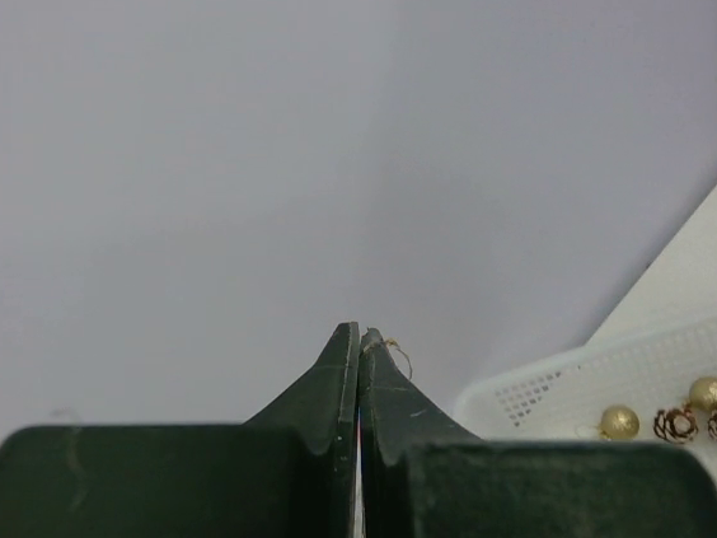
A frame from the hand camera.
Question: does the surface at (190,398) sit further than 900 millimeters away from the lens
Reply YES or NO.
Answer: NO

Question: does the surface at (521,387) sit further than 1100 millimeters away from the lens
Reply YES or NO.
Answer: NO

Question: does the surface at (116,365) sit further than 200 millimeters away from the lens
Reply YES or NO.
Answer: YES

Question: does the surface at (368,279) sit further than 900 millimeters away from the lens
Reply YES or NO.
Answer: NO

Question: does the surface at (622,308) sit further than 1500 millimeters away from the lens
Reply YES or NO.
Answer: NO

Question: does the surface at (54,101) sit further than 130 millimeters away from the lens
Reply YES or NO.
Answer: YES

